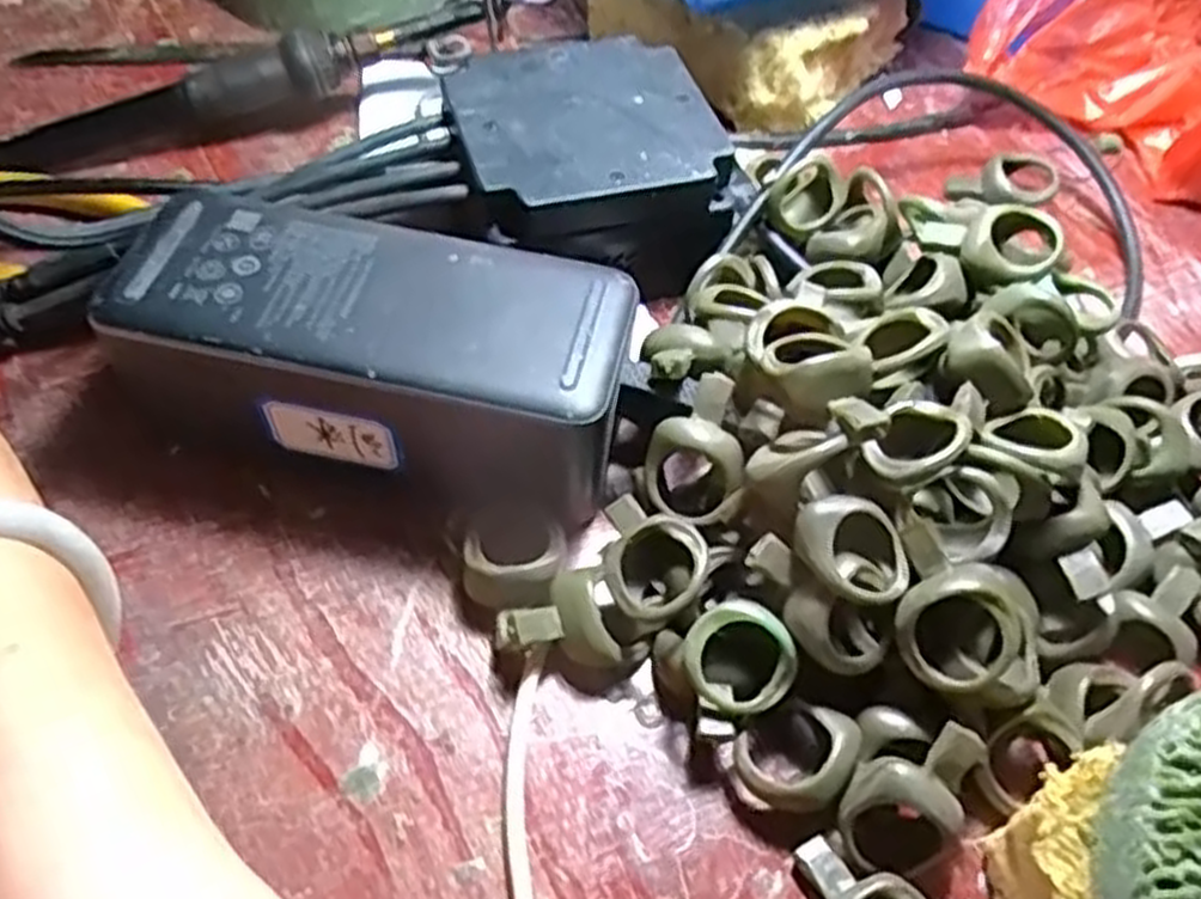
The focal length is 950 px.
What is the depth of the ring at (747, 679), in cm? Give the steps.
Opposite edges: (728, 600), (728, 740)
True span ≈ 3.2 cm
Apparent span = 740 - 600 = 140 px
Distance from the camera = focal length × true span / apparent span = 950 × 3.2 / 140 = 21.7 cm
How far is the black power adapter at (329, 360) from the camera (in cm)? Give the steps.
Opposite edges: (90, 300), (614, 409)
True span ≈ 14.4 cm
Apparent span = √((614 - 90)² + (409 - 300)²) = 535 px
Distance from the camera = focal length × true span / apparent span = 950 × 14.4 / 535 = 25.6 cm
